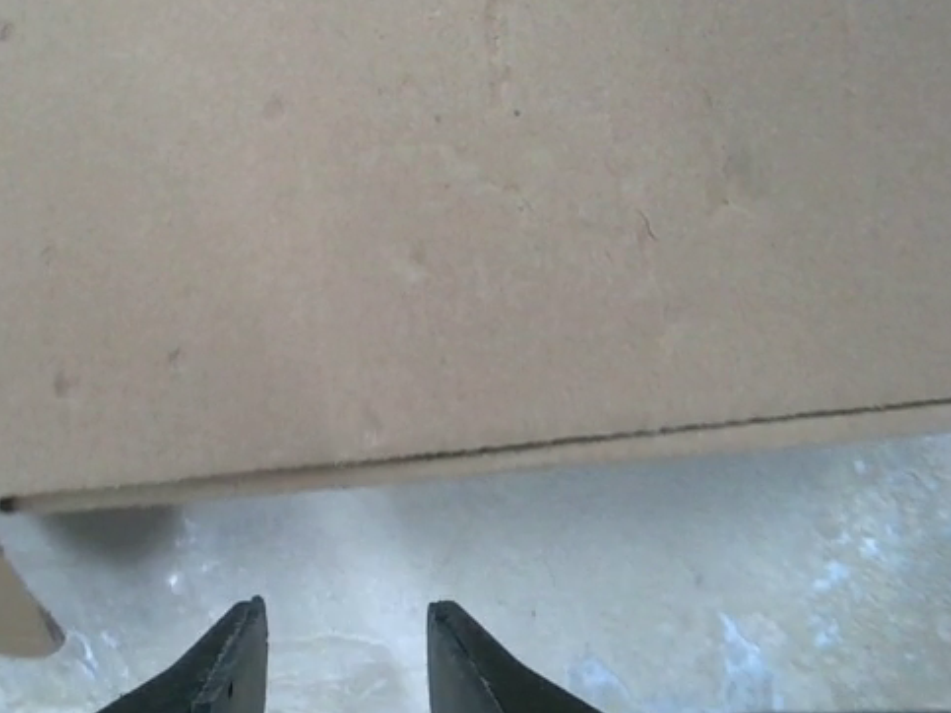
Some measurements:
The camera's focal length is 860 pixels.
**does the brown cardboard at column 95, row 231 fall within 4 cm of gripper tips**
no

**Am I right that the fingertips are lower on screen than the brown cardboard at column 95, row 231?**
yes

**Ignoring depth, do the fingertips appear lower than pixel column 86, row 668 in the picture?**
no

